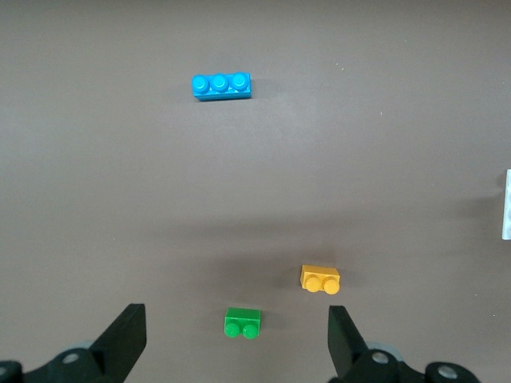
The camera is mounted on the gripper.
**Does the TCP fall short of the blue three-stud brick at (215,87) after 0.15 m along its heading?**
yes

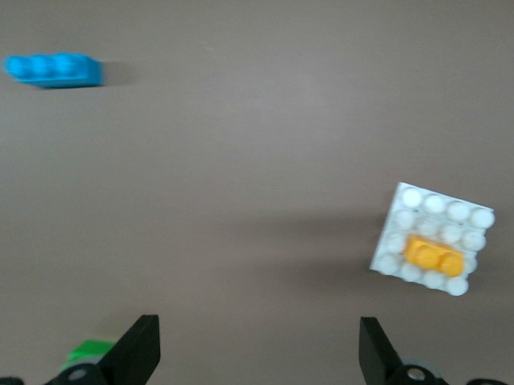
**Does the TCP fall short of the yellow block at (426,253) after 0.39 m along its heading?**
no

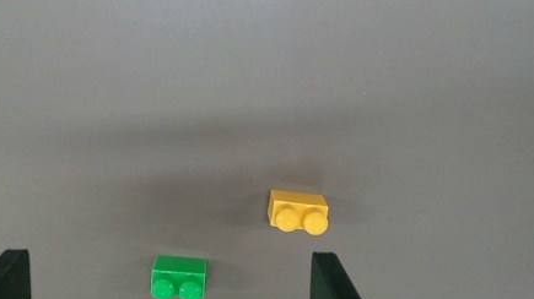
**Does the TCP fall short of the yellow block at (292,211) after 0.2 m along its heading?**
yes

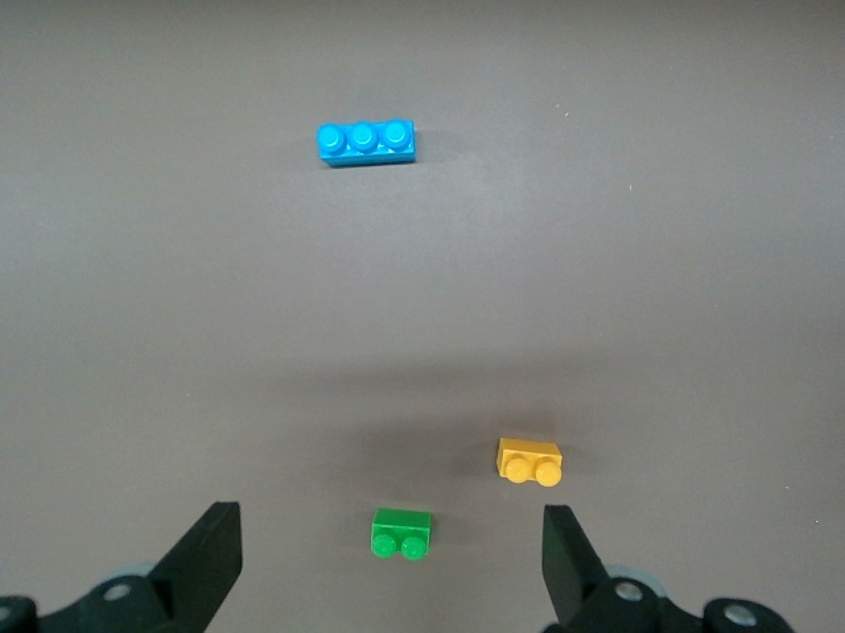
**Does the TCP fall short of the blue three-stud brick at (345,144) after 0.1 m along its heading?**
yes

